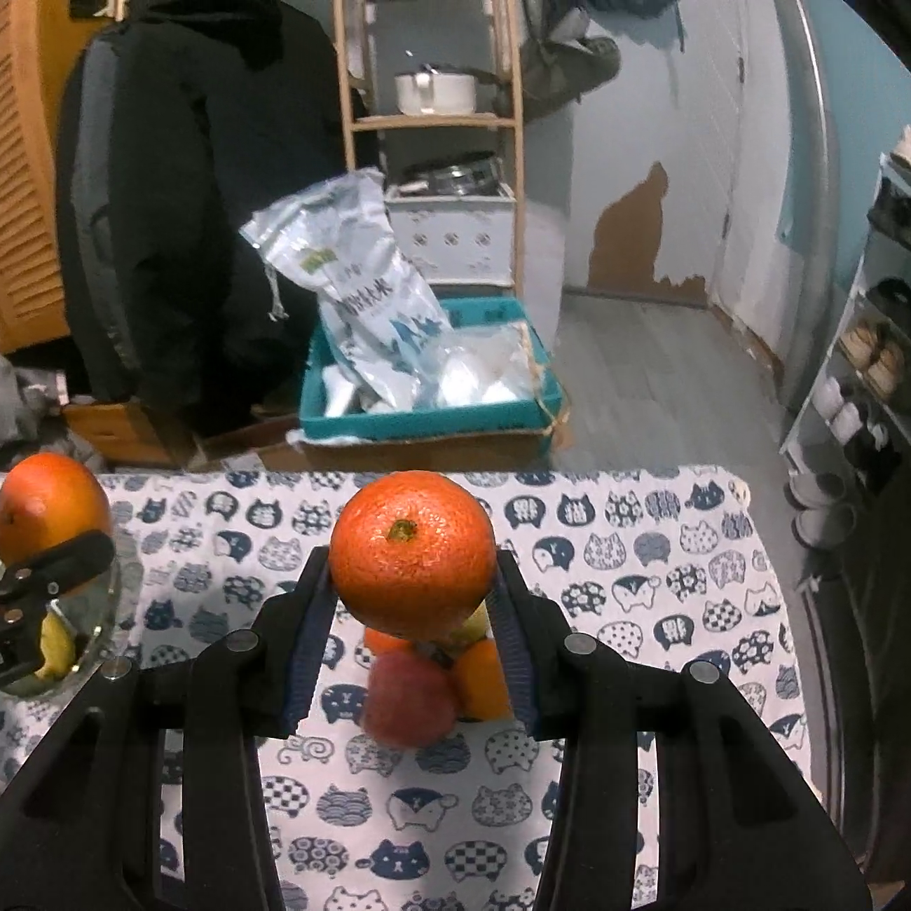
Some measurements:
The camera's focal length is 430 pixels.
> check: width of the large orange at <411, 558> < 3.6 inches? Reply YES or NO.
YES.
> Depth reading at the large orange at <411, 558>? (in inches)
3.7 inches.
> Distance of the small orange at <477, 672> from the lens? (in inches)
10.6 inches.
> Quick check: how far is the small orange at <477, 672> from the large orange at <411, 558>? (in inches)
8.7 inches.
